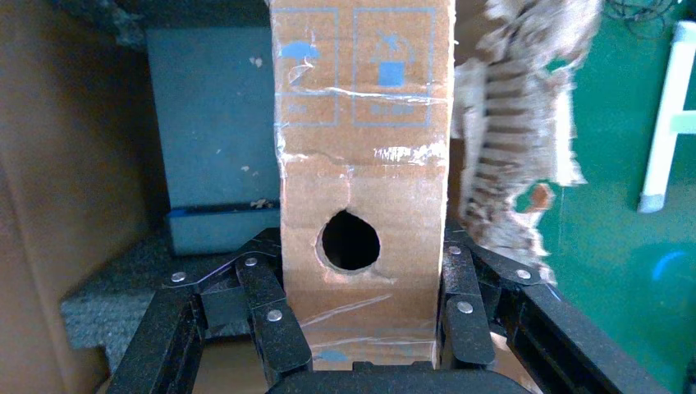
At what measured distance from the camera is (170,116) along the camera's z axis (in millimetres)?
320

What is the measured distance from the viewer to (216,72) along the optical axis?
314mm
